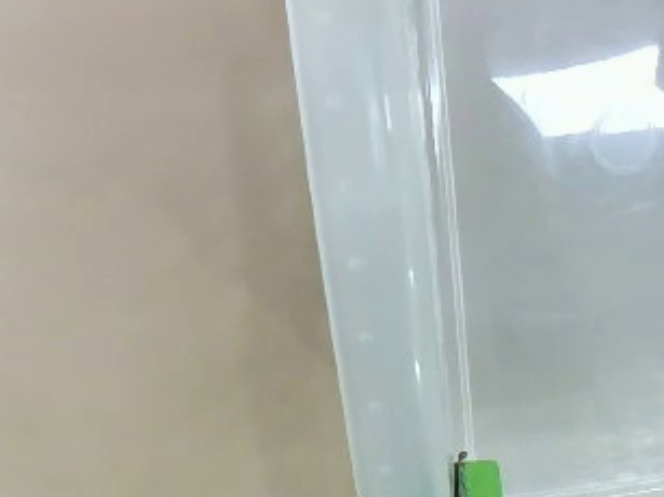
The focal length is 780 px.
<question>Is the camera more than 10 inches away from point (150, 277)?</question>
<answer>nope</answer>
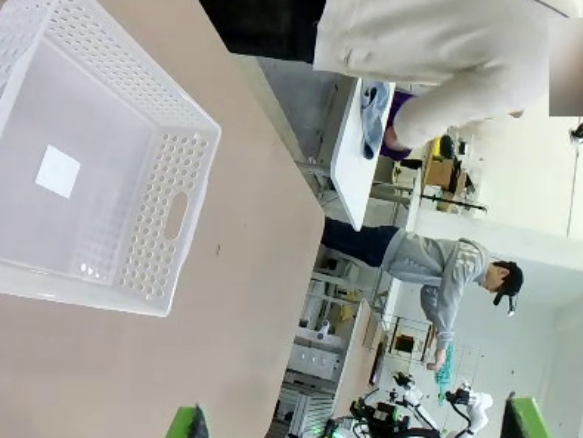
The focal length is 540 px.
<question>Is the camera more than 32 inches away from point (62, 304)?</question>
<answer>nope</answer>
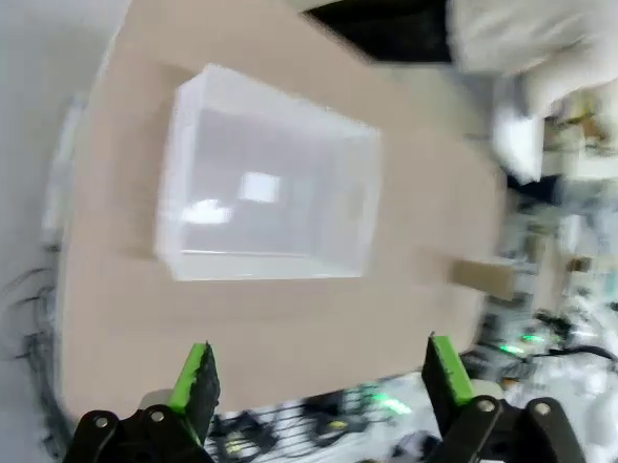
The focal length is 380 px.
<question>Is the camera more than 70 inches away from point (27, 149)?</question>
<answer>nope</answer>
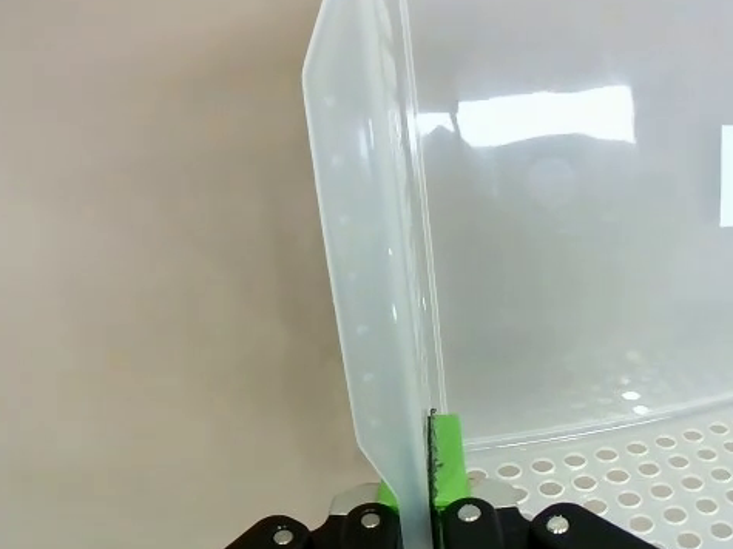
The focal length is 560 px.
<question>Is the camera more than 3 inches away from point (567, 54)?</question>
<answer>yep</answer>
